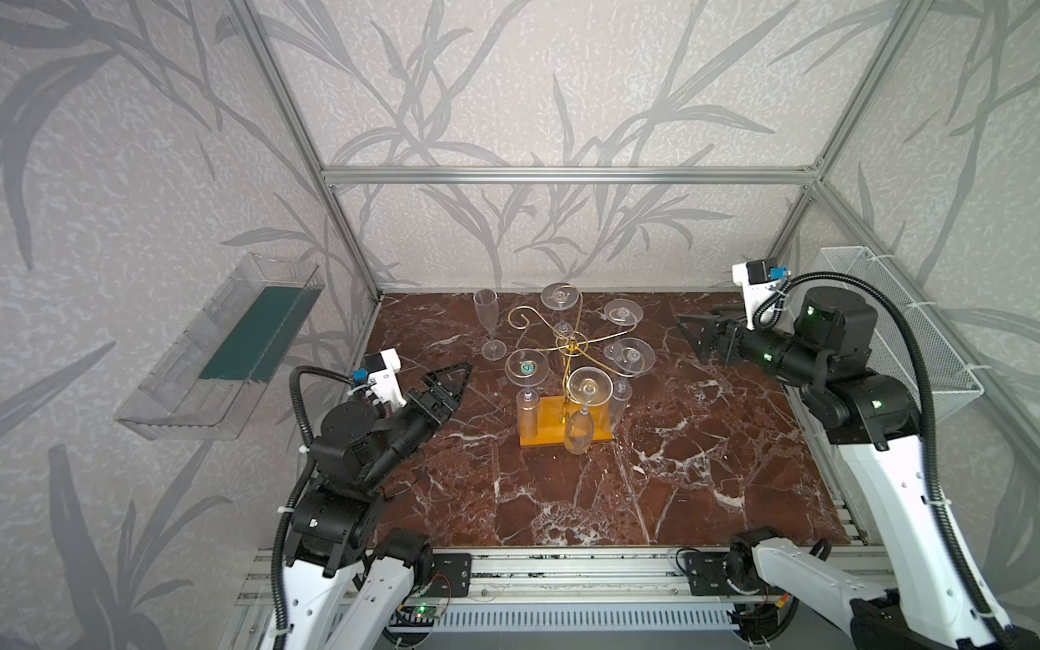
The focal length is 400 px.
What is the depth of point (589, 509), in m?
0.830
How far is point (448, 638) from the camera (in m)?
0.699
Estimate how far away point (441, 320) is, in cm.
116.9
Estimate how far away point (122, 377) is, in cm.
53.7
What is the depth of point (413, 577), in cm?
64.7
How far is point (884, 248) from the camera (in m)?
0.803
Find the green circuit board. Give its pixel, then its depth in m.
(421, 610), 0.715 m
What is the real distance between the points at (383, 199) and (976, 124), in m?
1.183
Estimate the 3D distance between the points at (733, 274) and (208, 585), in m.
0.980
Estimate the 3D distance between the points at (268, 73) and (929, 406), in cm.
115.7
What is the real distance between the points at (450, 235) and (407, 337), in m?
0.312
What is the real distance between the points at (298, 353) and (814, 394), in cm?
98.8
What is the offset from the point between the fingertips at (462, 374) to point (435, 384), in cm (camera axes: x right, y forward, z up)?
-1.7, -9.2, -0.2
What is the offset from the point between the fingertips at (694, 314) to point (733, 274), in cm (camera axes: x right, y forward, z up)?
2.2, -8.8, 5.3
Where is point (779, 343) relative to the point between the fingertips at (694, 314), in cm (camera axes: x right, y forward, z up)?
6.4, -12.4, -4.0
